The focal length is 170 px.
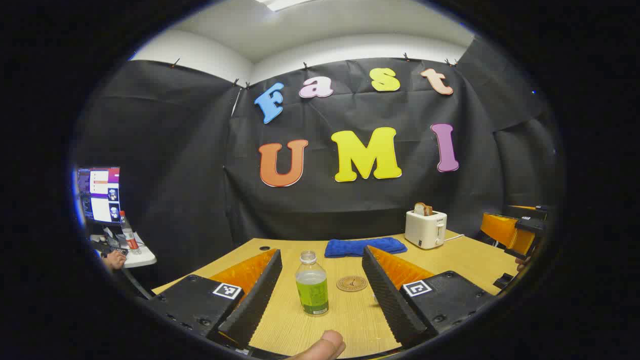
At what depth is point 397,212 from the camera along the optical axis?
715 millimetres

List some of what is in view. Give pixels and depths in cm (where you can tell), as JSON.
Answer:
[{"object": "coaster", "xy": [351, 283], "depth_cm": 35.1}, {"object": "water bottle", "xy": [312, 284]}, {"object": "table", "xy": [462, 258]}]

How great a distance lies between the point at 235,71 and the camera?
0.957 meters

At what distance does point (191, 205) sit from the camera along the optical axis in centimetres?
63.9

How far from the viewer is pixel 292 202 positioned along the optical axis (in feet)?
2.640

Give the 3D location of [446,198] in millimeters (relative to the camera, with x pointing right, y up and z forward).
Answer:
(678, -105, 671)

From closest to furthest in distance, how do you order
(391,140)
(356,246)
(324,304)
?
(324,304)
(356,246)
(391,140)

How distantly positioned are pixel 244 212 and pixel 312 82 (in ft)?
3.364

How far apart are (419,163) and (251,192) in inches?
35.97

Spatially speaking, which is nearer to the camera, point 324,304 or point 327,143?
point 324,304

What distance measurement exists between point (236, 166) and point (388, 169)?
85.1 centimetres

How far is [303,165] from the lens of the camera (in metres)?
0.826

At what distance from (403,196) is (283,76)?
1209 mm

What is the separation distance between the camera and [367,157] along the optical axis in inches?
29.80

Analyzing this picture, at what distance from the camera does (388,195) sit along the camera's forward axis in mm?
726

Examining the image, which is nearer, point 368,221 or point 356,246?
point 356,246

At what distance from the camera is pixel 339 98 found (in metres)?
0.833

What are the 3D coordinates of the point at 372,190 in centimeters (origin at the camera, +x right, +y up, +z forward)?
(25.2, -5.4, 74.1)
